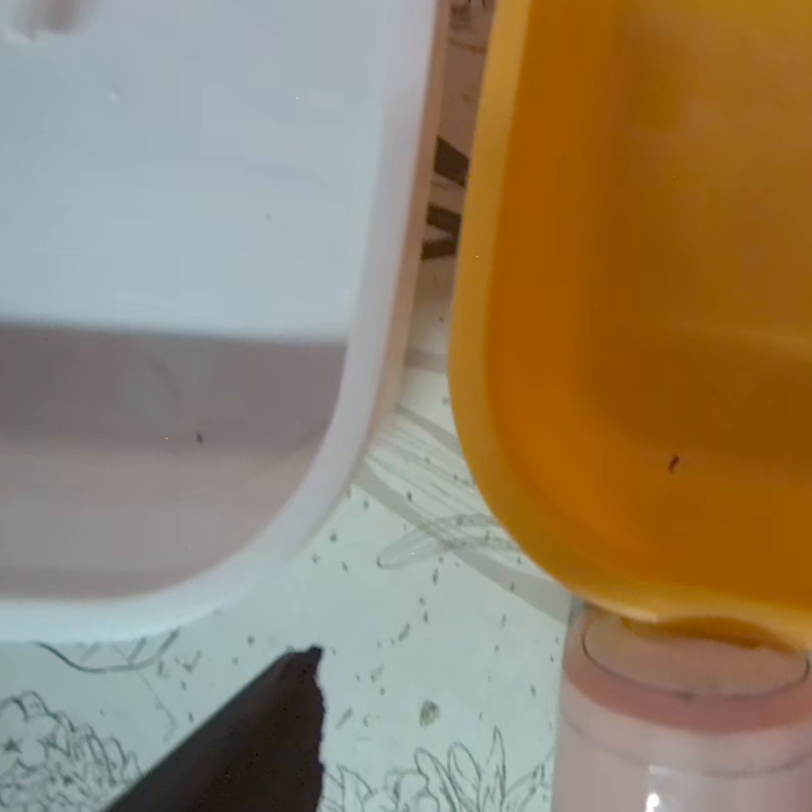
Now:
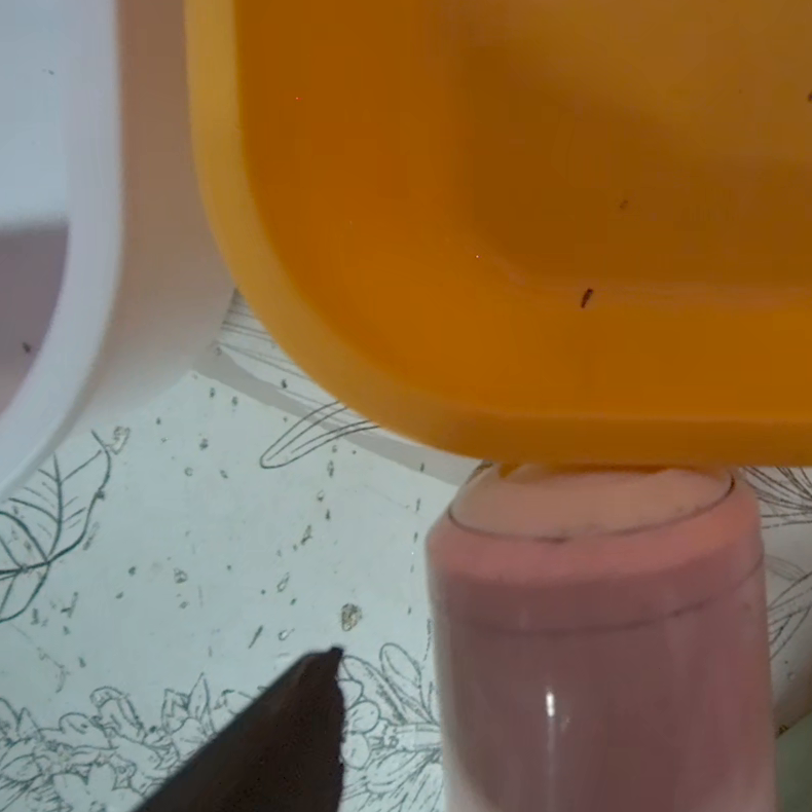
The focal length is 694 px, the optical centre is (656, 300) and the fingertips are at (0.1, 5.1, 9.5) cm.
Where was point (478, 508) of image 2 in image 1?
[614, 652]
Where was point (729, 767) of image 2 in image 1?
out of view
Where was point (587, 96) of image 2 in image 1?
[696, 292]
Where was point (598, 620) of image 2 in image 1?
[713, 769]
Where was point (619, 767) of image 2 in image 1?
out of view
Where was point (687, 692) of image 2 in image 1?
out of view
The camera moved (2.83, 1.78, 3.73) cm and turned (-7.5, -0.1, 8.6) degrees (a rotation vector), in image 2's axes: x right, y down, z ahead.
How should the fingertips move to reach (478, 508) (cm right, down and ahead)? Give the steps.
Match in image 1: (614, 652)
Lens distortion: small
Corrected for the turn = (614, 652) rotated by (7.5, 0.1, -8.6) degrees = (661, 547)
Shift in x = 661 − 478 = 183 px
Pixels from centre = 661 − 656 = 5 px
Depth = (focal length × move right − pixels from centre × move ahead) ÷ shift = (694 × 2.83 − 5 × 3.73) ÷ 183 = (1964.02 − 18.65) ÷ 183 = 1945.37 ÷ 183 = 10.6 cm
Right of the camera ≈ -2.7 cm
Down from the camera ≈ 3.0 cm
Offset = (right, down, depth) − fingertips = (-2.7, 3.0, 10.6) − (0.1, 5.1, 9.5) = (-2.8, -2.1, 1.1) cm
Between the fingers? no
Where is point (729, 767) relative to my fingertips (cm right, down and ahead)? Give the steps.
Match in image 1: out of view, so can't triangulate
Depth ≈ 10.2 cm
Right of the camera ≈ 1.1 cm
Down from the camera ≈ 6.4 cm
Offset = (right, down, depth) − fingertips = (1.1, 6.4, 10.2) − (0.1, 5.1, 9.5) = (1.0, 1.3, 0.7) cm
Between the fingers? maybe
